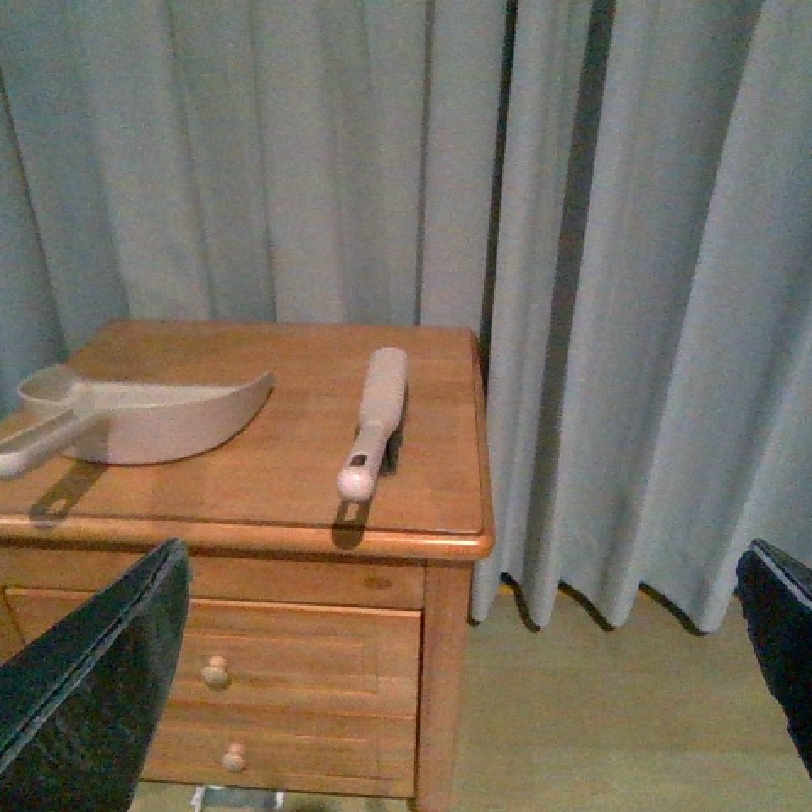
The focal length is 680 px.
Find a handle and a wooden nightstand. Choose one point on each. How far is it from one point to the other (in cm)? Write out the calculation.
Handle: pixel (26, 449), depth ≈ 45.8 cm
Wooden nightstand: pixel (320, 675), depth ≈ 62.2 cm
Offset across the image ≈ 28.4 cm
Depth offset = 62.2 − 45.8 = 16.4 cm
Straight-line distance = √(offset across the image² + depth offset²) = √(28.4² + 16.4²) = 32.8 cm
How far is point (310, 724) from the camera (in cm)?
66.3
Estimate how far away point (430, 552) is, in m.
0.52
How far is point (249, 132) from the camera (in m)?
0.76
